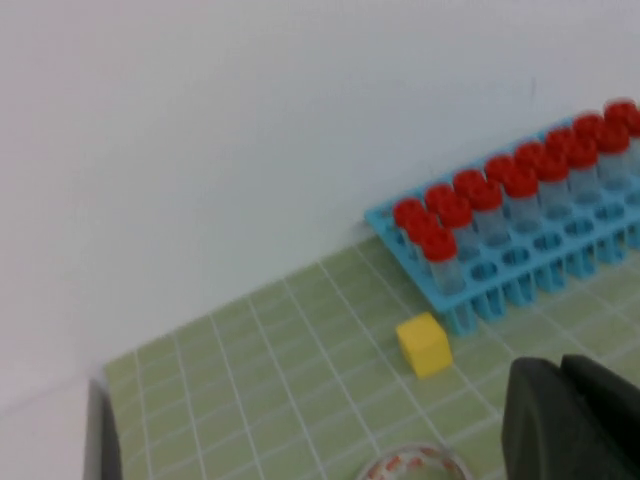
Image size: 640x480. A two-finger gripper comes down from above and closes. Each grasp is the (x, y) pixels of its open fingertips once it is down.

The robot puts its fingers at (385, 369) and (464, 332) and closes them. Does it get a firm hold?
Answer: No

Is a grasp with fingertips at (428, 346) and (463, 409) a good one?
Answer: No

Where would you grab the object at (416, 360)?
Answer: [[392, 384], [475, 341]]

